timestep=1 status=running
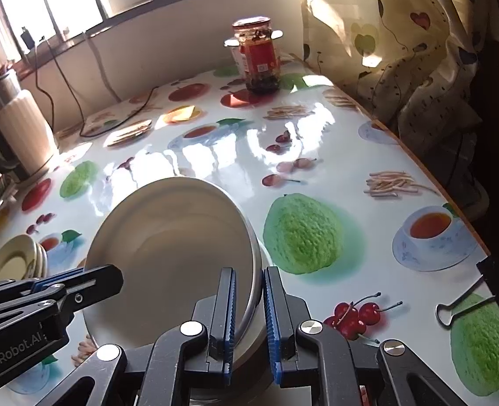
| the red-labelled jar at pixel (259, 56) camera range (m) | 0.402 |
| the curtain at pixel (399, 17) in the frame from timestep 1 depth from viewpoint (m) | 0.420 |
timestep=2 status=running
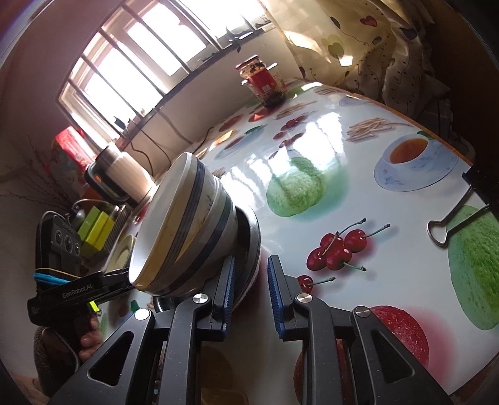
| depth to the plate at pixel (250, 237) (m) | 0.135 |
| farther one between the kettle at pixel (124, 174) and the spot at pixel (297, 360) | kettle at pixel (124, 174) |
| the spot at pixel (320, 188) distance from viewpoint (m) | 0.173 |
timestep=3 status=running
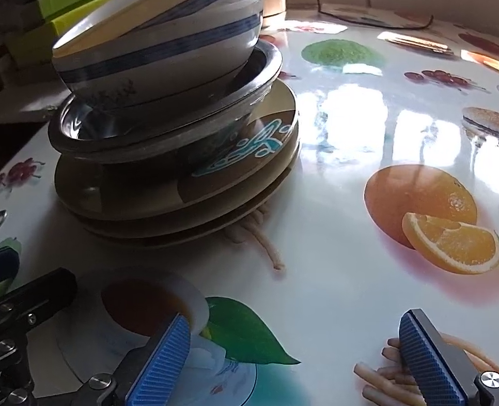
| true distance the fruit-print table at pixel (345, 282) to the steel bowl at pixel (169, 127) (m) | 0.094 |
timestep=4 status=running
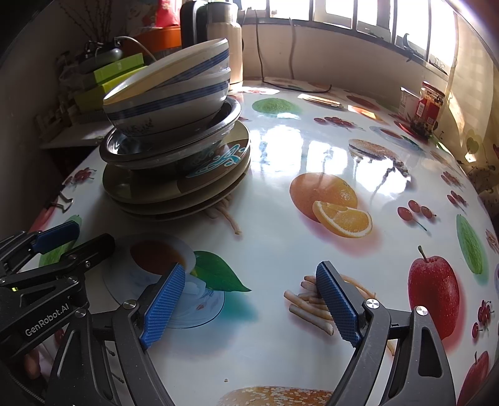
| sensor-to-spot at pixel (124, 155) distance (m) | 0.104 |
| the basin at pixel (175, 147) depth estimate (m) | 0.104 |
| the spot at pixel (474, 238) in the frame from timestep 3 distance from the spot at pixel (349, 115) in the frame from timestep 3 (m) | 0.122 |
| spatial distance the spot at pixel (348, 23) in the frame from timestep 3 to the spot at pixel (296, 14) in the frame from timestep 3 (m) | 0.095 |
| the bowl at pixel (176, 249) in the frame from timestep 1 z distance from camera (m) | 0.160 |
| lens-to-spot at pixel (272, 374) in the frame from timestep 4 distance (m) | 0.077 |
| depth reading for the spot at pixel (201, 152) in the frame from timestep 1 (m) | 0.360 |
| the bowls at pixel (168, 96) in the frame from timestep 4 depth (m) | 0.092 |
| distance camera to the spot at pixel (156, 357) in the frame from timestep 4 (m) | 0.080 |
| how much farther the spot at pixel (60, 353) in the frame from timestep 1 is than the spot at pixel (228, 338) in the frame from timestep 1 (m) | 0.114 |
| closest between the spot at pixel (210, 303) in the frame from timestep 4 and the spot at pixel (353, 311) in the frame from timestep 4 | spot at pixel (353, 311) in the frame from timestep 4 |
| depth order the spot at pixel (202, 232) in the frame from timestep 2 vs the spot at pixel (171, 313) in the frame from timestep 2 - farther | spot at pixel (202, 232) in the frame from timestep 2 |
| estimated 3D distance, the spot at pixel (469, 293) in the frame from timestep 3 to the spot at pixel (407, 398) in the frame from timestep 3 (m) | 0.055 |
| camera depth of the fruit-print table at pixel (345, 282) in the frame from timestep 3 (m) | 0.126 |
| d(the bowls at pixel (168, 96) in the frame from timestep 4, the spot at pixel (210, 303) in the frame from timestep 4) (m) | 0.127 |
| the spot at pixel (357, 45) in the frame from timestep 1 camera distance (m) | 0.452 |
